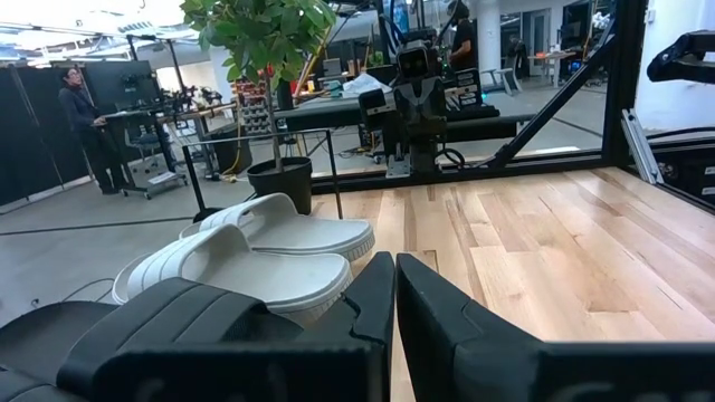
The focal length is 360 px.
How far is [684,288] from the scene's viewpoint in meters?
0.30

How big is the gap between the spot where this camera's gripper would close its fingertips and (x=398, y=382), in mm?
188

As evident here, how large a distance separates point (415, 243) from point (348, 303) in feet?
1.16

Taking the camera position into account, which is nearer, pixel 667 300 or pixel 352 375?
pixel 352 375

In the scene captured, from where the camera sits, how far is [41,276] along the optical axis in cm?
217.5

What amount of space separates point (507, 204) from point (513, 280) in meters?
0.15

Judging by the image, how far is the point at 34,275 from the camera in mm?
2190

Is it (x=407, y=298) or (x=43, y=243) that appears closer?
(x=407, y=298)

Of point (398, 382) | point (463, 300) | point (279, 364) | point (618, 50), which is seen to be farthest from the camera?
point (618, 50)

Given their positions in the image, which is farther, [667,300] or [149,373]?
[667,300]

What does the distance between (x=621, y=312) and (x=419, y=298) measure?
0.29 metres

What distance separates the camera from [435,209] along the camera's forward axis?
1.601 feet

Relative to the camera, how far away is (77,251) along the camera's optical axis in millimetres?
2392

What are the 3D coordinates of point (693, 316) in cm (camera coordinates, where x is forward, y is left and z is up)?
(27.3, -25.3, -8.5)

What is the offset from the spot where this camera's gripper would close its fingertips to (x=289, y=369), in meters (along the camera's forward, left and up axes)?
(-0.074, 0.017, 0.003)

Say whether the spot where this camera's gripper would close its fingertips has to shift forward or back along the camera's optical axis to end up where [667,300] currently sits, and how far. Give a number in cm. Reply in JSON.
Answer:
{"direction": "forward", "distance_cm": 18.1}

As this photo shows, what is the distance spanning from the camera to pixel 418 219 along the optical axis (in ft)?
1.54

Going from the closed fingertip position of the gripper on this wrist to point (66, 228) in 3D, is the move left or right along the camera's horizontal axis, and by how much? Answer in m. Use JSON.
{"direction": "left", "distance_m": 2.277}

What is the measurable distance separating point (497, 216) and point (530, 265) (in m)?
0.10

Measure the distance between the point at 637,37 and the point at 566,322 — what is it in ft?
1.86

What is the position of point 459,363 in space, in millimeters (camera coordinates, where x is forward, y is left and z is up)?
(54, -15, -24)

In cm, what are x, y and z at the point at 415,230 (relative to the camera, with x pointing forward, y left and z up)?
(44.8, -6.7, -3.2)

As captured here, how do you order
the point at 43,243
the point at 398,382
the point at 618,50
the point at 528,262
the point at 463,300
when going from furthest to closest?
the point at 43,243 → the point at 618,50 → the point at 528,262 → the point at 398,382 → the point at 463,300

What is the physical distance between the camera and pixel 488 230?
0.42m

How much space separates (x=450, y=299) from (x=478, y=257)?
0.33m

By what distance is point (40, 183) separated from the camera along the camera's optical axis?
347.5 centimetres

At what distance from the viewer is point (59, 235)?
2.68 meters
